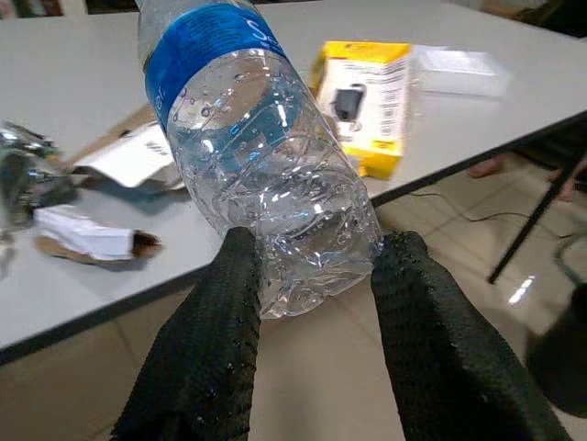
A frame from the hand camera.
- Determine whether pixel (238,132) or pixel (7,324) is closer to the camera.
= pixel (238,132)
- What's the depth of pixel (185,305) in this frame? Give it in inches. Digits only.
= 2.8
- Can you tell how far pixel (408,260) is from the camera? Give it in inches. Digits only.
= 3.3
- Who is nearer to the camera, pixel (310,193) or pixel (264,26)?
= pixel (310,193)
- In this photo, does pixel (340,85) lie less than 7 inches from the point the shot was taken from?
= no
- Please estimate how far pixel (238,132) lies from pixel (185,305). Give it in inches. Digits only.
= 2.3
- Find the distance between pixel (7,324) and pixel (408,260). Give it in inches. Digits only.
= 9.3
